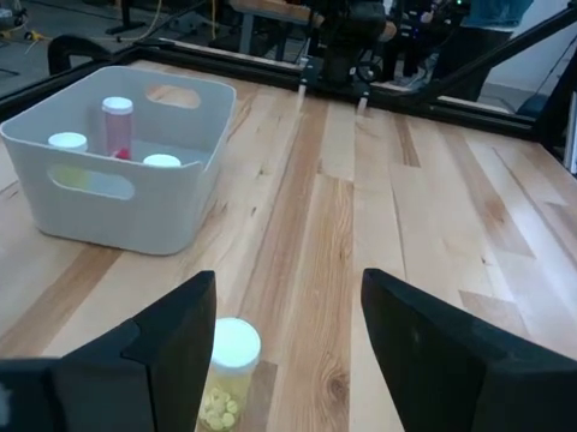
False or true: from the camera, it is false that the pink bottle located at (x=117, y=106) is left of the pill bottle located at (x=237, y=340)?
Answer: False.
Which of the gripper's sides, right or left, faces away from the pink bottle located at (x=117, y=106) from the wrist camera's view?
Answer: Right.
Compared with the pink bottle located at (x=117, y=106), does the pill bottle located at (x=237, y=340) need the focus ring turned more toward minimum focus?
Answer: Yes.
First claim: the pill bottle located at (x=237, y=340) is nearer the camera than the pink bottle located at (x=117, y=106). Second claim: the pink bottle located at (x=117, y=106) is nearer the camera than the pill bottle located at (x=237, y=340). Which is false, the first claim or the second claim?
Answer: The second claim.
